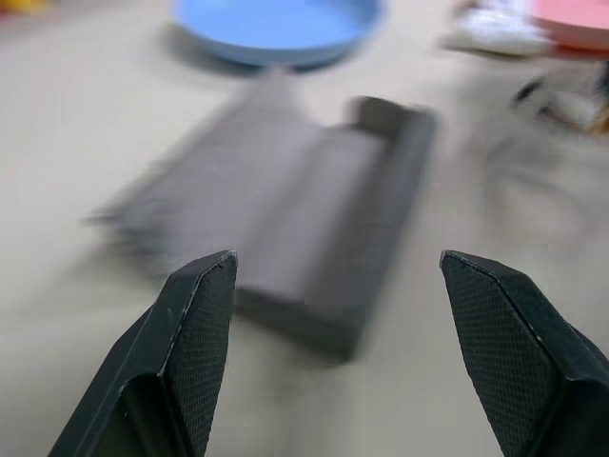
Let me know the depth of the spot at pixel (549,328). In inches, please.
2.5 inches.

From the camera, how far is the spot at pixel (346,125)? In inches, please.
9.6 inches.

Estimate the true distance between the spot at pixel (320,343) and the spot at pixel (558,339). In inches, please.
3.5 inches.

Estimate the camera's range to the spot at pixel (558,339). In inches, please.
2.4 inches.

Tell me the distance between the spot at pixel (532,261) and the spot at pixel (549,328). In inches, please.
5.1 inches.

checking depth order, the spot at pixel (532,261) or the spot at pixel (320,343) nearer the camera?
The spot at pixel (320,343).

